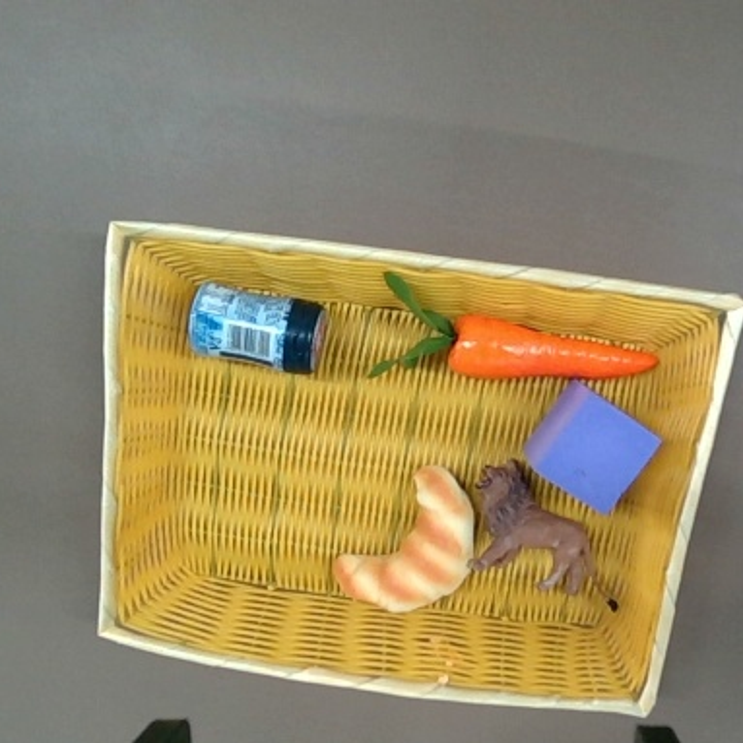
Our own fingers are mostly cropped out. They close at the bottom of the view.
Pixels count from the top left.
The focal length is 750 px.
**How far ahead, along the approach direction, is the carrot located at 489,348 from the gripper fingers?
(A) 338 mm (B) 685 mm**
A

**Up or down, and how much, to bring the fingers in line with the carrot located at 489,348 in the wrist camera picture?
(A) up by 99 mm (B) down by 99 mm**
A

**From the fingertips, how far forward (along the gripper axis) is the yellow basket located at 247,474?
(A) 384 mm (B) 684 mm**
A

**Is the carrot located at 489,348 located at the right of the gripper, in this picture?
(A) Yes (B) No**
A

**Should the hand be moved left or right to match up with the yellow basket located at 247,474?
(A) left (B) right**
A

